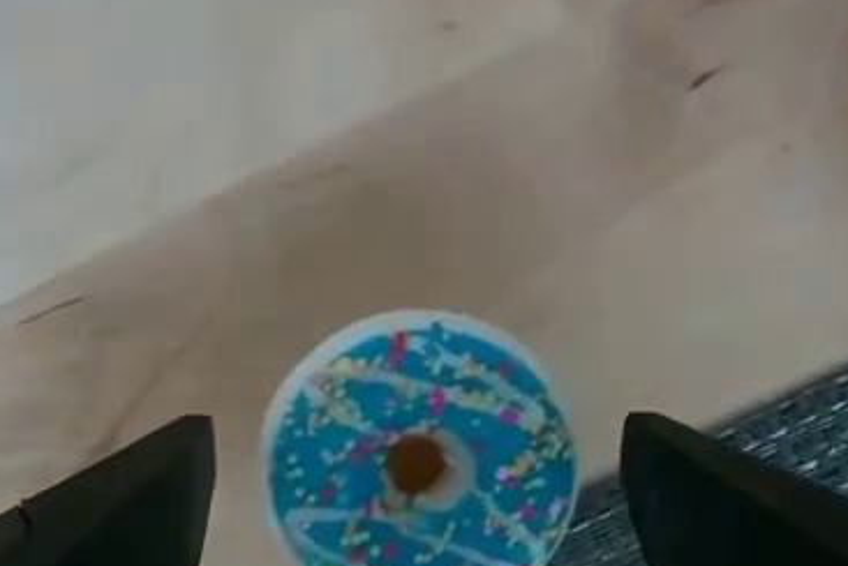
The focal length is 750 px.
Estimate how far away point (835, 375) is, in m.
0.125
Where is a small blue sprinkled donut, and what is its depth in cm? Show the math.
Location: (417, 467)
Edges: (270, 486), (570, 447)
Size in the image = √((570 - 270)² + (486 - 447)²) = 303 px
Real size ≈ 4.4 cm
Depth = focal length × real size / size in the image = 750 × 4.4 / 303 = 10.9 cm
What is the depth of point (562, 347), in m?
0.124
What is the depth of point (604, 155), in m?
0.119
